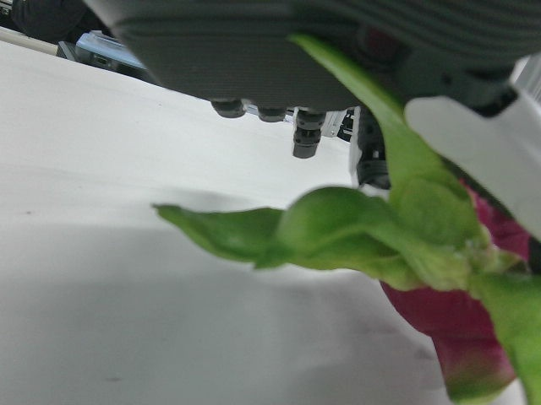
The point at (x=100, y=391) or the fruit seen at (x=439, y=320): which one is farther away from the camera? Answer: fruit seen at (x=439, y=320)
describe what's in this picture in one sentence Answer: a close-up, slightly blurry view of a pink dragon fruit with long green scales near dark and white robot parts, over a plain white surface.
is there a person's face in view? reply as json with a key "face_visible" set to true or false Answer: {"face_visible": false}
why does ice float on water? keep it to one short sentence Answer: ice is less dense than liquid water.
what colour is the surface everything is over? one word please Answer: white
